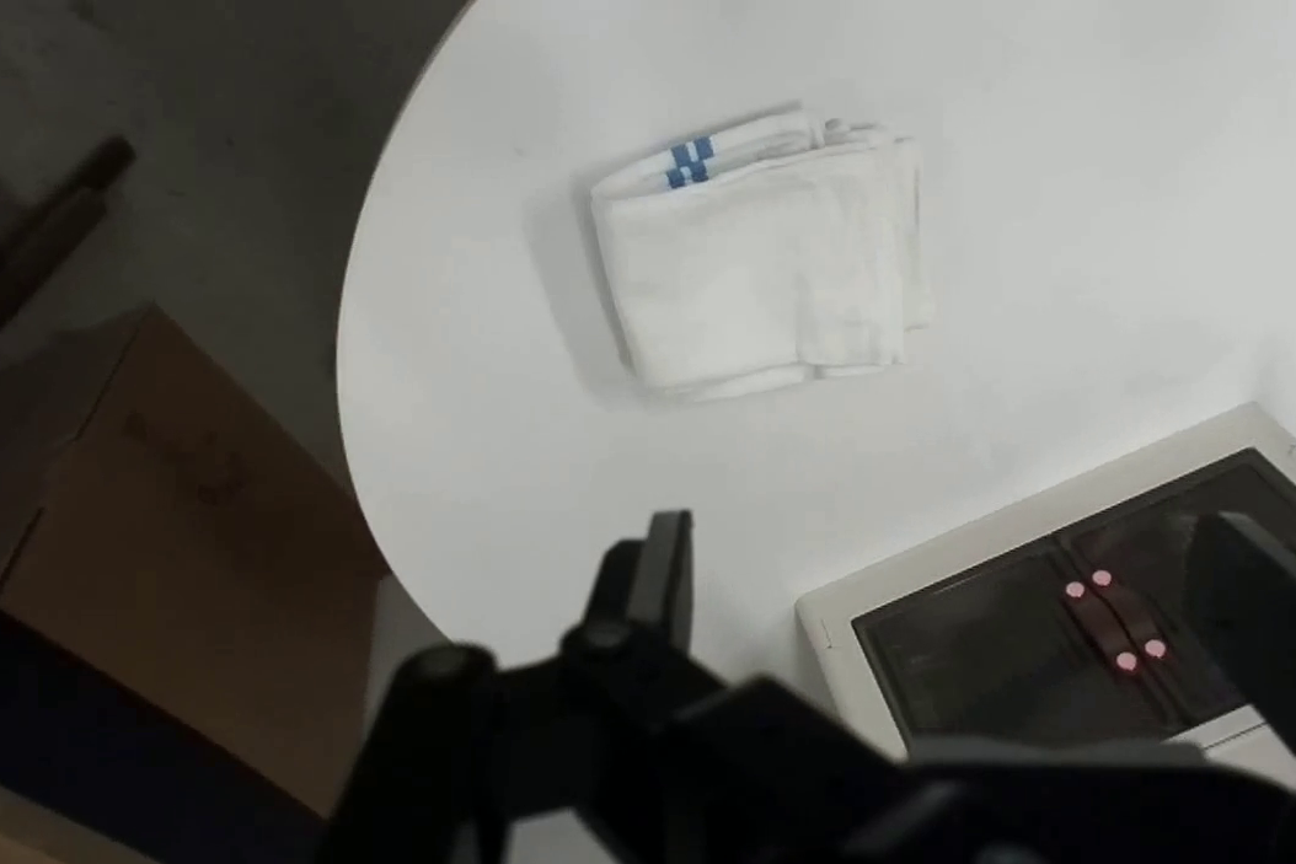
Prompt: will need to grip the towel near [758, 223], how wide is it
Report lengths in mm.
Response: 203 millimeters

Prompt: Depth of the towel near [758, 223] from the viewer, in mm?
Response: 524 millimeters

